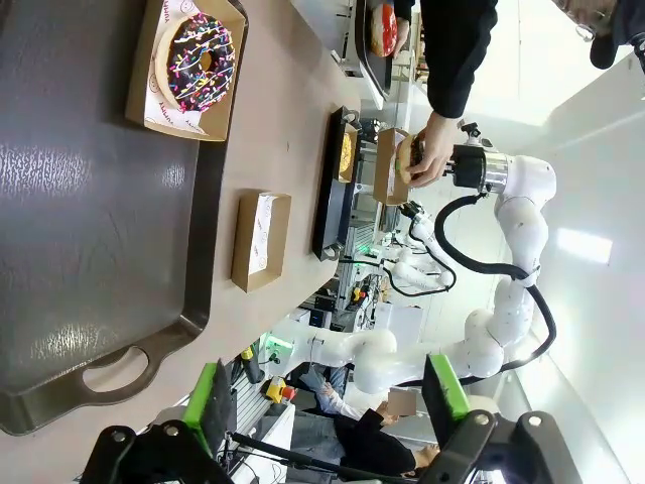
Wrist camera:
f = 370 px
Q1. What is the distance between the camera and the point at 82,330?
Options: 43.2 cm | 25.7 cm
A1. 25.7 cm

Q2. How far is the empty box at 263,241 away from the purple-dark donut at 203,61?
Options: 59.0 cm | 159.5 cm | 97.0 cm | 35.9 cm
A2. 35.9 cm

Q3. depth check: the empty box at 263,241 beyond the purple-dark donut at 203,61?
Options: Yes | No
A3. Yes

